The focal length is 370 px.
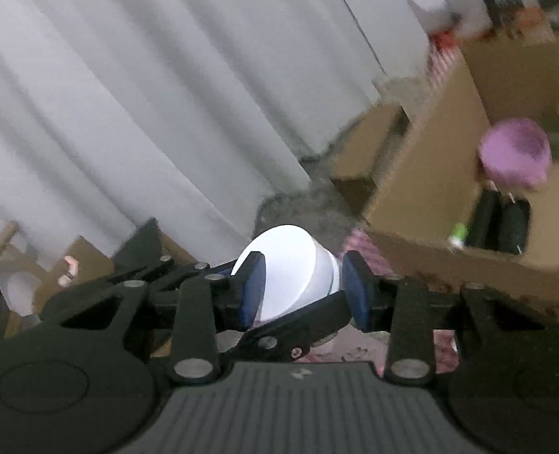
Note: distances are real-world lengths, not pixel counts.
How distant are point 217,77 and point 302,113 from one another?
35.2cm

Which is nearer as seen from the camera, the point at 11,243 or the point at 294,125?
the point at 11,243

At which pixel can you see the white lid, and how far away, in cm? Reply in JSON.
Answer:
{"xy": [287, 263], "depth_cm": 14.3}

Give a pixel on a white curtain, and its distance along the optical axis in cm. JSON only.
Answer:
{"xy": [100, 71], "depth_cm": 86.8}

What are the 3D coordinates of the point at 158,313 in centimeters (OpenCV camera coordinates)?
(-3.1, 2.3, 8.9)

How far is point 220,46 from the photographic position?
1.044 m

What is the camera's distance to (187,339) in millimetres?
70

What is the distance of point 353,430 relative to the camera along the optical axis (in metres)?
0.046

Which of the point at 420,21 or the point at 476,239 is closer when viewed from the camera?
the point at 476,239

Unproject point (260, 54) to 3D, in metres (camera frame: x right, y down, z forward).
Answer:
(-0.069, -0.571, 1.123)

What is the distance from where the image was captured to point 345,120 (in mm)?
1376

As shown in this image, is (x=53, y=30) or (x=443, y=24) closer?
(x=53, y=30)

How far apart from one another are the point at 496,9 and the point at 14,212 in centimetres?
152.1

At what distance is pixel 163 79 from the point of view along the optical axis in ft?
3.226

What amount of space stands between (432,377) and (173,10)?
1.153 m

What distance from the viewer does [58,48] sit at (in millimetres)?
751

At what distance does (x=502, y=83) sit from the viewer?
11.19 inches

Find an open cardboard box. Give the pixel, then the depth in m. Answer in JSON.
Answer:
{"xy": [519, 282], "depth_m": 0.165}

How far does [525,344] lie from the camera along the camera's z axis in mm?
58

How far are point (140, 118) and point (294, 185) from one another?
1.925 feet
